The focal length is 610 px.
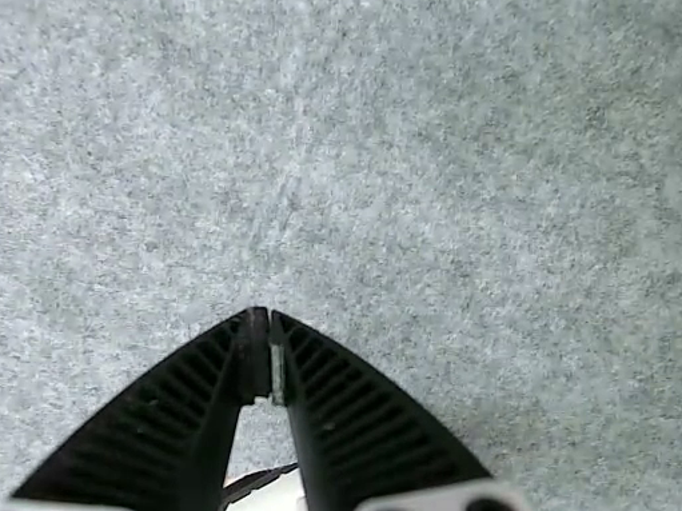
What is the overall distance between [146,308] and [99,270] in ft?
0.076

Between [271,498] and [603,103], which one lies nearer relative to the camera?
[603,103]

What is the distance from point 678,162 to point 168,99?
0.575ft

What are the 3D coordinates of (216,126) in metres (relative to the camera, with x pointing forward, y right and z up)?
(0.202, -0.042, 0.044)

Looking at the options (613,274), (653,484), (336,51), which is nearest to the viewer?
(336,51)

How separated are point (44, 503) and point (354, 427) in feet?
0.146

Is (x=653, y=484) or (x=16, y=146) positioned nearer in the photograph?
(x=16, y=146)

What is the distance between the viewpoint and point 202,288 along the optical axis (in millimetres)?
229

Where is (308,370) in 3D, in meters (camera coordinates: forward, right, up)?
(0.112, -0.006, -0.021)

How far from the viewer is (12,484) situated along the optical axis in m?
0.270

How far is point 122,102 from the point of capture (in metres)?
0.197

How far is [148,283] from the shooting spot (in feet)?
0.744

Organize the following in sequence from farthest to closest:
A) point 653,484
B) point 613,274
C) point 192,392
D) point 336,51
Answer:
point 653,484 → point 613,274 → point 336,51 → point 192,392

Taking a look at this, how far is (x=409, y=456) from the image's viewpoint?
0.291ft

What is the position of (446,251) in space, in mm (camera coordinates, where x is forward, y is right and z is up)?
(228, 39, 2)

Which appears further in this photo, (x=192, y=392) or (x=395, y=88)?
(x=395, y=88)

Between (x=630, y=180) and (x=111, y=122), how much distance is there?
7.11 inches

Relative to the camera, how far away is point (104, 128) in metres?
0.200

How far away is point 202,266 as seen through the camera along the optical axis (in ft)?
0.738

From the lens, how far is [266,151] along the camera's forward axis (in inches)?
8.16

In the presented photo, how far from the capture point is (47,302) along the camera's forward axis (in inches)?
8.99

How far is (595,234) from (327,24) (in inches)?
4.81

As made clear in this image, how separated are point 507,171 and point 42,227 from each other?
16.8 cm
